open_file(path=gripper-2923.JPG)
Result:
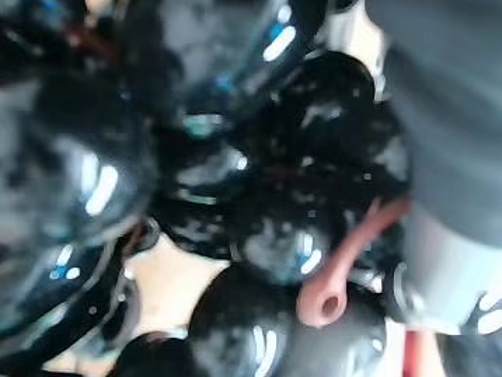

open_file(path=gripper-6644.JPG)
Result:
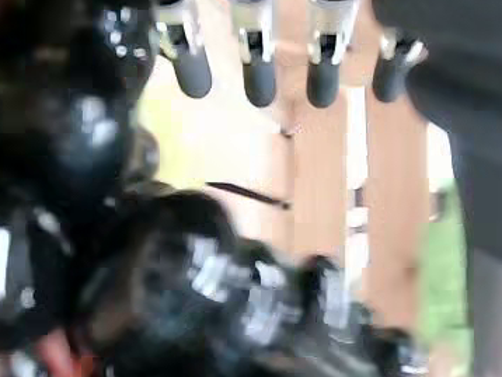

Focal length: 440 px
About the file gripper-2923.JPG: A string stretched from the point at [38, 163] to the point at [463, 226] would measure 6.3 cm.
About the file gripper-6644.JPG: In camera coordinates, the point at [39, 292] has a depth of 7.2 cm.
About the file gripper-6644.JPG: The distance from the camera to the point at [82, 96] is 7.2 cm.
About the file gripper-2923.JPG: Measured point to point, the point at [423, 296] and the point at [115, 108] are 6.2 cm apart.
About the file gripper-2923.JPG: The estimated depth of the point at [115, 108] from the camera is 7.1 cm.
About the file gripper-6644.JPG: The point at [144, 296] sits 7.4 cm from the camera.
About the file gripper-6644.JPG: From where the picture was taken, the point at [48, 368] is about 7.8 cm away.
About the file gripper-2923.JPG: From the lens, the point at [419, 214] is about 6.9 cm away.
